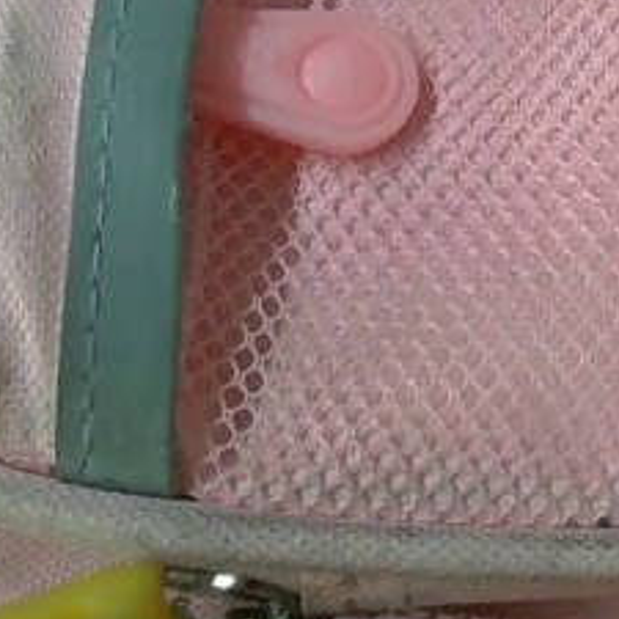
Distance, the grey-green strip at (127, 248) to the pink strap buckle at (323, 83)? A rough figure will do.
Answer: 2 cm
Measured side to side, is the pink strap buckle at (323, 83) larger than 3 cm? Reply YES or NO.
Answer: NO
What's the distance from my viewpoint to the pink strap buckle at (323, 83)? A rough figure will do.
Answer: 10 cm
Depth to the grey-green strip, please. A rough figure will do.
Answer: 9 cm
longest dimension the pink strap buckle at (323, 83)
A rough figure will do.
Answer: 2 cm
